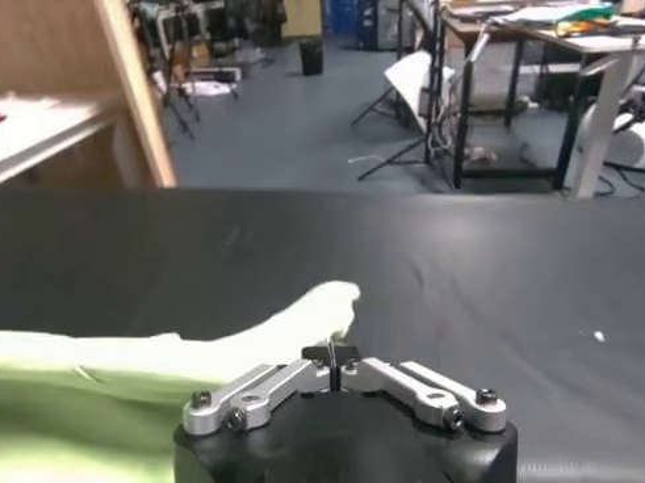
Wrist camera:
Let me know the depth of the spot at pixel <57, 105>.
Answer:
104.9 centimetres
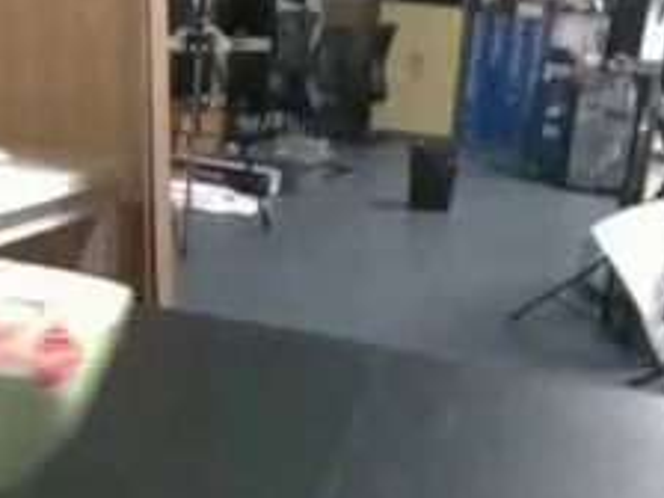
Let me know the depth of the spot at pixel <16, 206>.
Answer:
111.1 centimetres
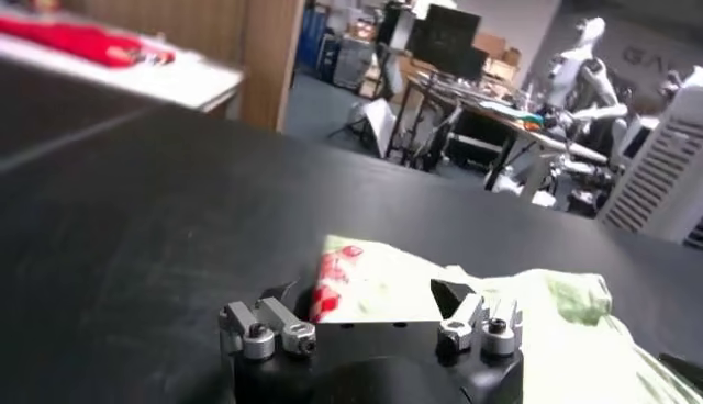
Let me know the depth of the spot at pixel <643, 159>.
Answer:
139.3 centimetres
